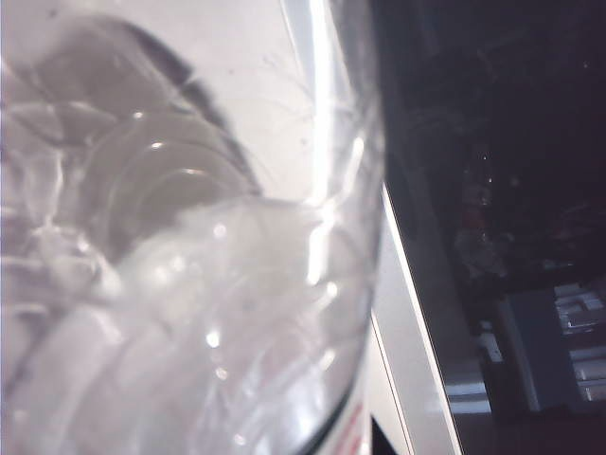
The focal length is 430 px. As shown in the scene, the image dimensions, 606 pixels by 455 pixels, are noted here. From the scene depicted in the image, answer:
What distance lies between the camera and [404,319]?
0.506m

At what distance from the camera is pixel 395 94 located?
0.498 metres

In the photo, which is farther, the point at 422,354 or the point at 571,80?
the point at 422,354

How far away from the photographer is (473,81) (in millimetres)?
463

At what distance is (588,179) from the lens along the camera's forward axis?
0.431m

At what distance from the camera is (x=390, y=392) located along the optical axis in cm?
51.2

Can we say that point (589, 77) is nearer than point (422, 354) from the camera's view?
Yes

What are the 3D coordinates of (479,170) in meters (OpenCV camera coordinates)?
(0.187, -0.061, 0.473)

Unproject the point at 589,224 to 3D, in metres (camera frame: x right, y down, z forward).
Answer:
(0.284, -0.002, 0.437)

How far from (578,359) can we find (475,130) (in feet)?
0.874

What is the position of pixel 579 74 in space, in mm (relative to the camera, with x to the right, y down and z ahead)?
(265, -148, 422)

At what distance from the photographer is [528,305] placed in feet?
1.544

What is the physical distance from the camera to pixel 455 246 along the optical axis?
49.3 cm

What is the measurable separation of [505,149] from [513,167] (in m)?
0.021

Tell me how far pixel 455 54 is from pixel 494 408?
15.74 inches

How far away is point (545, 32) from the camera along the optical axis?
16.89 inches

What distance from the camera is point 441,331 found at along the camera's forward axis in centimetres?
51.1

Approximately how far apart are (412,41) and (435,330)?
33.4 cm

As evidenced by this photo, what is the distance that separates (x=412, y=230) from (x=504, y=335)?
0.153 m

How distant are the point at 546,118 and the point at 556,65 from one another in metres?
0.051

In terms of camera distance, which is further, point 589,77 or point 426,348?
point 426,348
